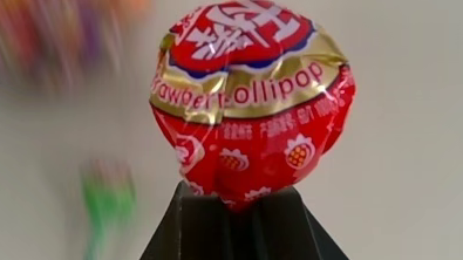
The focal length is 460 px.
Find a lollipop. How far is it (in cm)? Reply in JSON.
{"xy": [254, 87], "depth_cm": 7.2}
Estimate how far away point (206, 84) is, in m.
0.073
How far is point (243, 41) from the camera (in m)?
0.076
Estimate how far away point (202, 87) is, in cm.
7.3
